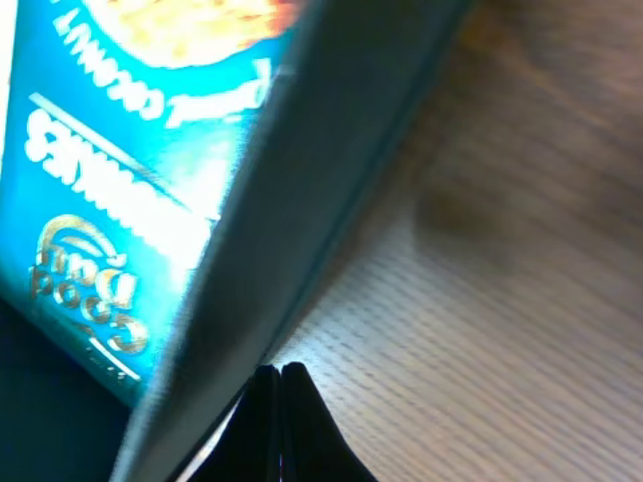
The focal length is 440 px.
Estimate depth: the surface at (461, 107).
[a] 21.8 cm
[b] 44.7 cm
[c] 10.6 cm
c
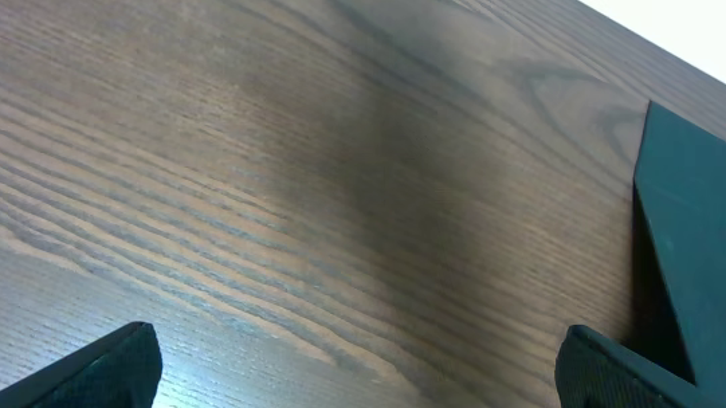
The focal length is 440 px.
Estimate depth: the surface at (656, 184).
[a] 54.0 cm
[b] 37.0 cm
b
